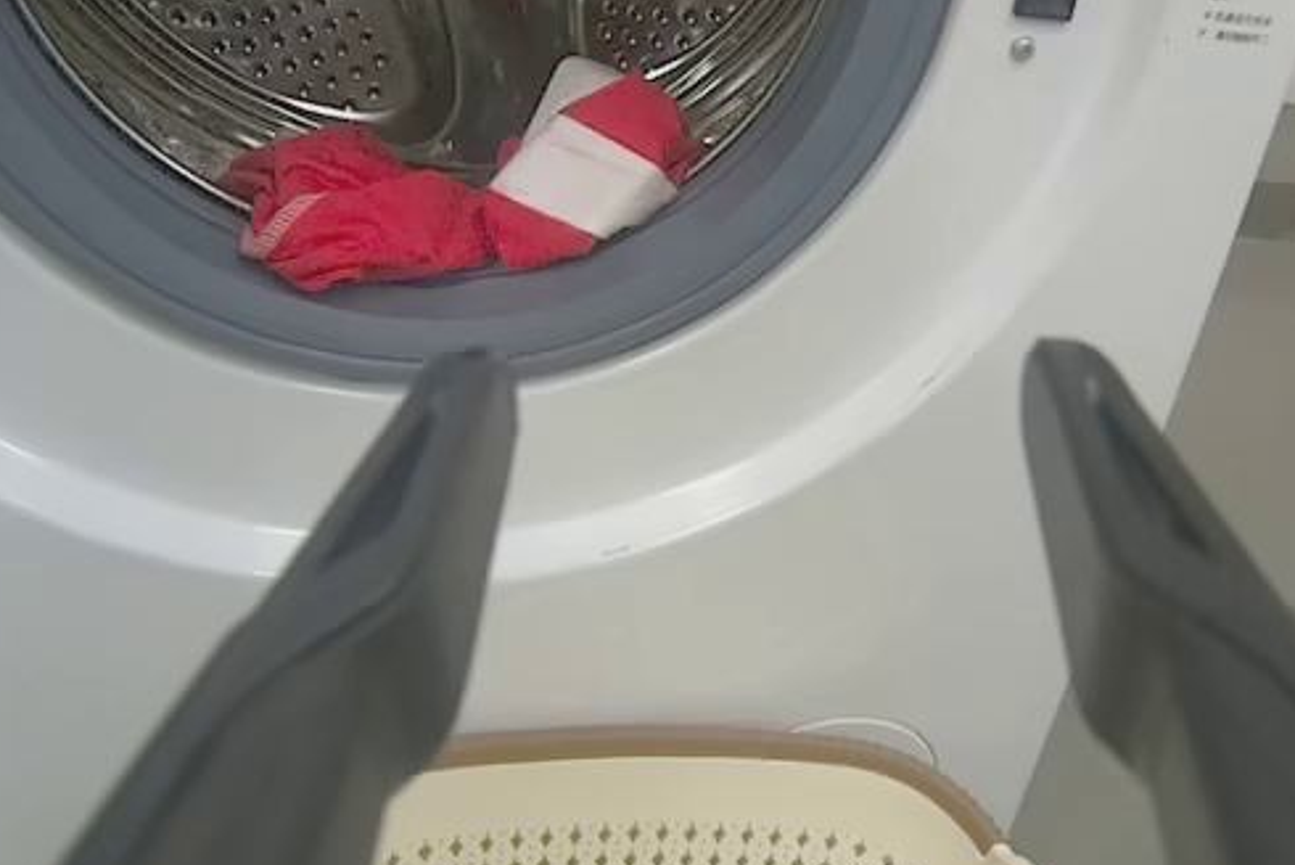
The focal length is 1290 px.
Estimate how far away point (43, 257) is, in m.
0.419
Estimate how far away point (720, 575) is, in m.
0.520
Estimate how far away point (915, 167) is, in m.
0.470
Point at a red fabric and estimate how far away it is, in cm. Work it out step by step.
Location: (355, 220)
Opposite edges: (250, 221), (470, 189)
Size in the image = sqrt((470 - 250)**2 + (221 - 189)**2) = 222 px
Real size ~ 8.4 cm
Depth = focal length * real size / size in the image = 1290 * 8.4 / 222 = 48.8 cm
